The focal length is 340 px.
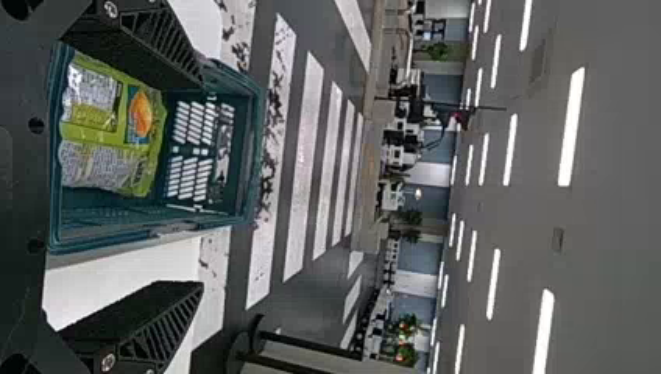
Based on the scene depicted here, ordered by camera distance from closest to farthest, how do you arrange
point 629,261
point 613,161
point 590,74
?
point 629,261, point 613,161, point 590,74

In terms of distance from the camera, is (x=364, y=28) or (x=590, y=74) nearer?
(x=590, y=74)

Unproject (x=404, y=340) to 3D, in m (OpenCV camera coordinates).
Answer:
(2.179, 4.585, 9.934)

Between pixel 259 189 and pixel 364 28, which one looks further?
pixel 364 28

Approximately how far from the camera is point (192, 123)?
1.734 ft

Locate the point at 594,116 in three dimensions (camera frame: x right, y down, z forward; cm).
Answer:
(250.6, -66.0, 317.8)

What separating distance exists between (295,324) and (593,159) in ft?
11.25

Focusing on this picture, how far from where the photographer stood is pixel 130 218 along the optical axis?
369 millimetres

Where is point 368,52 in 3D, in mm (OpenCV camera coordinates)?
(698, -2454, 6202)

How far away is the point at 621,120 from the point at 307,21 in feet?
9.15

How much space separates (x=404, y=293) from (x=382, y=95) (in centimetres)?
981.3

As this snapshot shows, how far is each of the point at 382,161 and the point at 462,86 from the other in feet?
22.30

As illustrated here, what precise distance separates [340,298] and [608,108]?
488.3 centimetres

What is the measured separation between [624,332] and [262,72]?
316.7 centimetres

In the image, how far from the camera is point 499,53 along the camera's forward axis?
766.1cm

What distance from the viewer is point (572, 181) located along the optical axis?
3.46m

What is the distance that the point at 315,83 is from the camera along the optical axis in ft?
11.55

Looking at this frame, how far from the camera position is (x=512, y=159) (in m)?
5.78

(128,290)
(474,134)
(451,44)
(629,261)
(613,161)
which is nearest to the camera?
(128,290)

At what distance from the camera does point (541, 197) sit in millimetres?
4265

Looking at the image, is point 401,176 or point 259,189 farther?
point 401,176

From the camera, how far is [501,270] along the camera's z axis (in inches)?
220.89

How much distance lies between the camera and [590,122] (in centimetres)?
324.9
